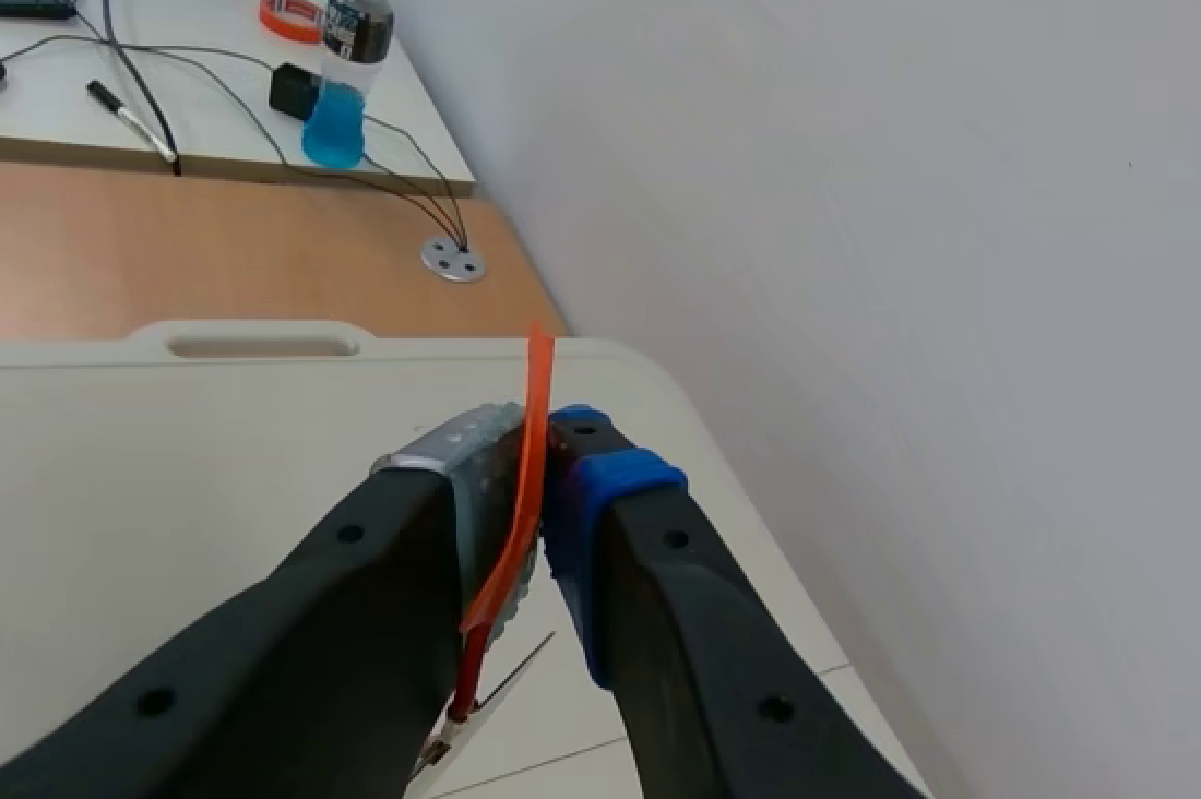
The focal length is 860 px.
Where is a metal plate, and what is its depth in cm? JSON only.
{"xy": [457, 263], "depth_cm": 95.3}
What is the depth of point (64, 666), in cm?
33.7
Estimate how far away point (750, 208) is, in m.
0.72
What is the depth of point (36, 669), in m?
0.33
